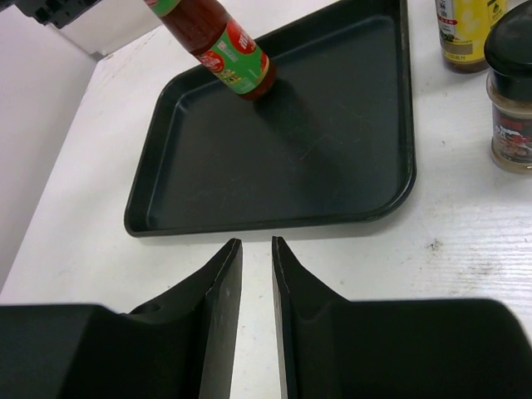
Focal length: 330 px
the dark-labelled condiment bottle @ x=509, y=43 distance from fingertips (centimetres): 14
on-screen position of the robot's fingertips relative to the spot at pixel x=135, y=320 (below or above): above
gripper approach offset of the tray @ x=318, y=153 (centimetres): 15
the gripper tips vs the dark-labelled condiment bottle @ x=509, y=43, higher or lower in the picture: lower
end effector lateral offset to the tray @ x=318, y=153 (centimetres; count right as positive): 5
